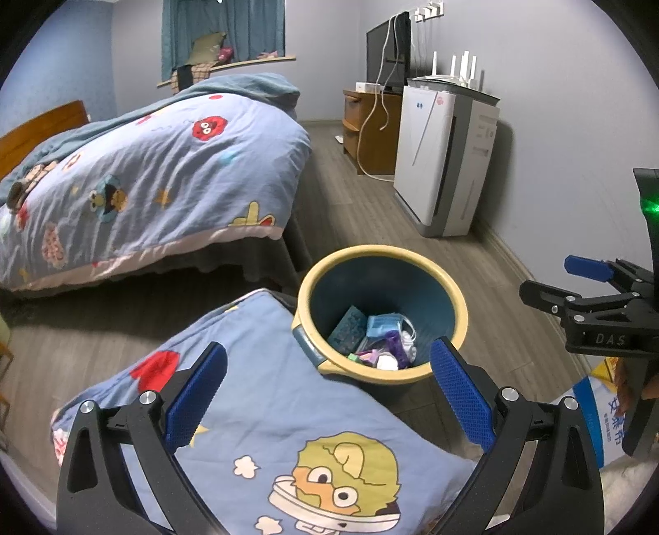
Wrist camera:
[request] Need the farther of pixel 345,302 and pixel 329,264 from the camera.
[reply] pixel 345,302
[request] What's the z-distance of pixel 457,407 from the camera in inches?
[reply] 3.2 inches
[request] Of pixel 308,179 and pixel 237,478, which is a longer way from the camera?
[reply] pixel 308,179
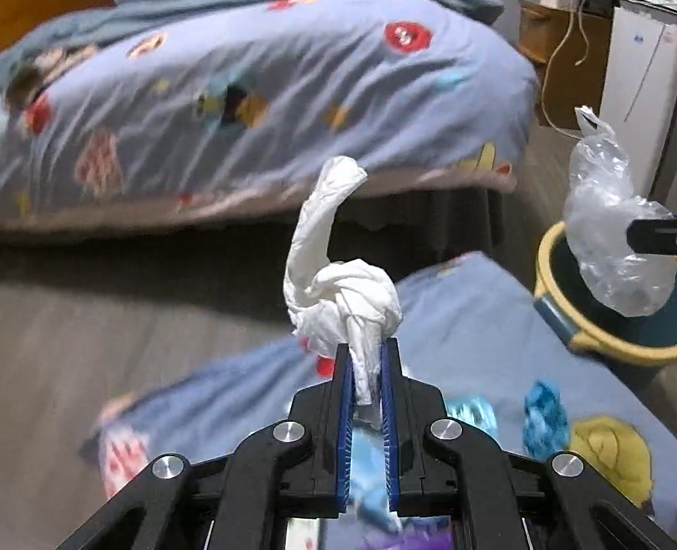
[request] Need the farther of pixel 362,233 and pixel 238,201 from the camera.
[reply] pixel 362,233
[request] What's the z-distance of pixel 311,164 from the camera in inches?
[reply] 23.5 inches
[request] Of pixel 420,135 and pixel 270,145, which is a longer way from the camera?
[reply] pixel 270,145
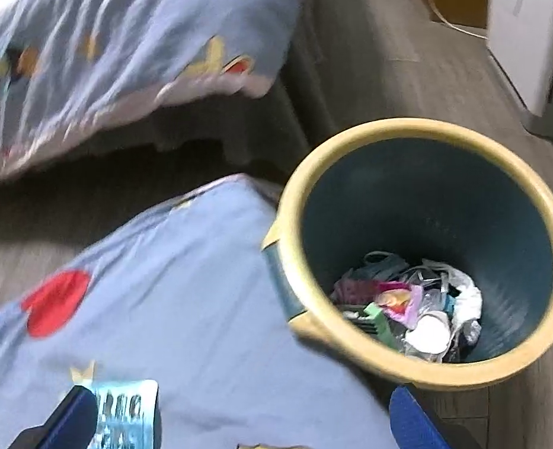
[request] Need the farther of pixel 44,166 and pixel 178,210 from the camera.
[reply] pixel 44,166
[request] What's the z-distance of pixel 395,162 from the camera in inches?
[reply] 14.5 inches
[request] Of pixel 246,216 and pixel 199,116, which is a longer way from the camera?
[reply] pixel 199,116
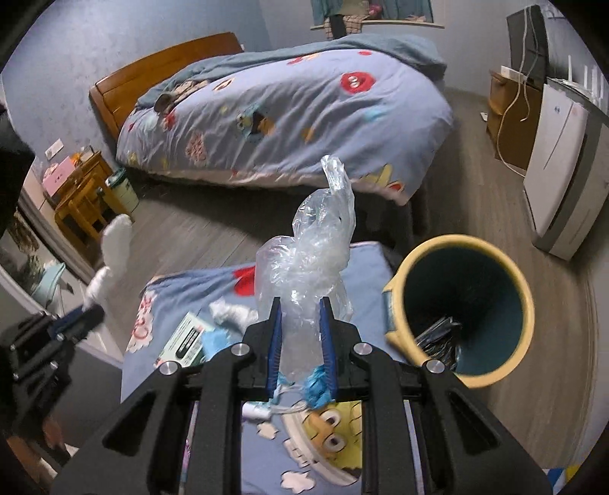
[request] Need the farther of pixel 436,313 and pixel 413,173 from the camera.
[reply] pixel 436,313
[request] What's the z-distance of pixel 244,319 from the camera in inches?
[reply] 13.5 inches
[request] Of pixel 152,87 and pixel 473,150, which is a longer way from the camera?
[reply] pixel 152,87
